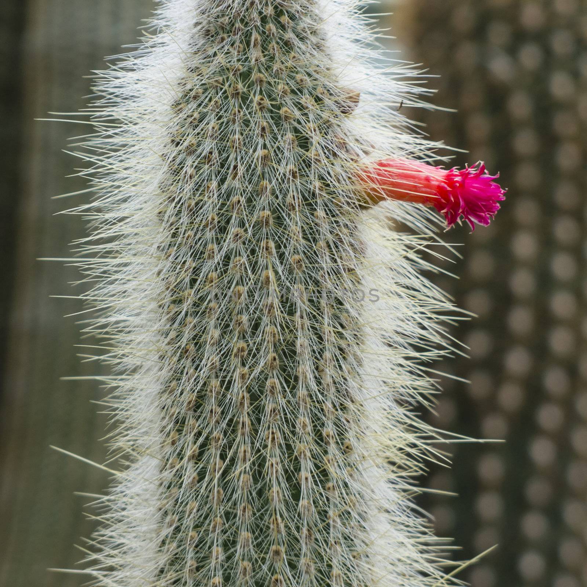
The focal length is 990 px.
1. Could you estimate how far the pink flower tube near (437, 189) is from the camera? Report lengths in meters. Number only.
0.313
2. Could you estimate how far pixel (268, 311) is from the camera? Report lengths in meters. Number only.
0.307
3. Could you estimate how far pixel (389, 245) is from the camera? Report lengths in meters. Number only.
0.339
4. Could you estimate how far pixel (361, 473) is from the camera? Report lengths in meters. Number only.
0.325
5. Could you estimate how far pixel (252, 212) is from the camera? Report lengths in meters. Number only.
0.312
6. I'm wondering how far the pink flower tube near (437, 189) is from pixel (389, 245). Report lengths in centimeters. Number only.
3.3
